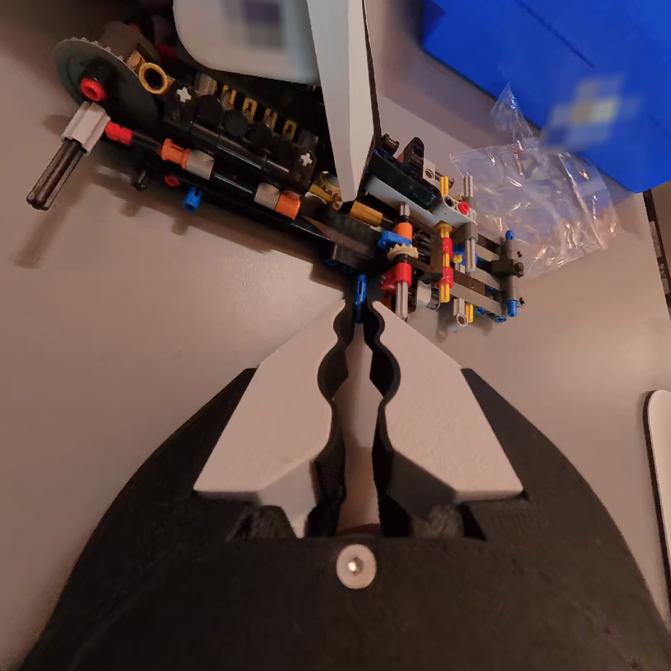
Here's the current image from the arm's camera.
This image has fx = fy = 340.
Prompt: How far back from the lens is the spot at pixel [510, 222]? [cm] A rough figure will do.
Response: 22 cm

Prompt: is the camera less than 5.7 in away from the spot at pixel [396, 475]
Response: yes

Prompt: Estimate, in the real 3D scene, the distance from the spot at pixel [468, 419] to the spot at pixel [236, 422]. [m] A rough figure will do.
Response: 0.05 m

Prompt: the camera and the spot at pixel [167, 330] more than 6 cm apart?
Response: yes

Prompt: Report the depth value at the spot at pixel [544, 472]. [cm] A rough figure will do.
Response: 6 cm

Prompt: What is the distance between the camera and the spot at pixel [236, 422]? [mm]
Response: 79 mm

